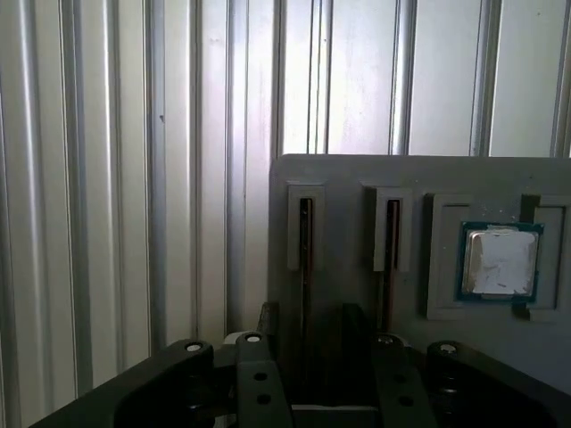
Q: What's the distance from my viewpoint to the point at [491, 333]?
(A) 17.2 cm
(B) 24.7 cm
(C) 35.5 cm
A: (A) 17.2 cm
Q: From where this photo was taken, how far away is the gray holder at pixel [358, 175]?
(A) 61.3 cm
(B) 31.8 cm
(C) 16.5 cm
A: (C) 16.5 cm
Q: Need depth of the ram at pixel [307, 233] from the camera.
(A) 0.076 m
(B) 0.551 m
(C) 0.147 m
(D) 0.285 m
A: (C) 0.147 m
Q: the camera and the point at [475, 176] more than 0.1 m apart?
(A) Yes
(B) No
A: (A) Yes
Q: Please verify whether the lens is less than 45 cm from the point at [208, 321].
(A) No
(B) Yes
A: (B) Yes
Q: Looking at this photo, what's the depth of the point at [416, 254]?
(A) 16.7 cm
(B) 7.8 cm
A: (A) 16.7 cm
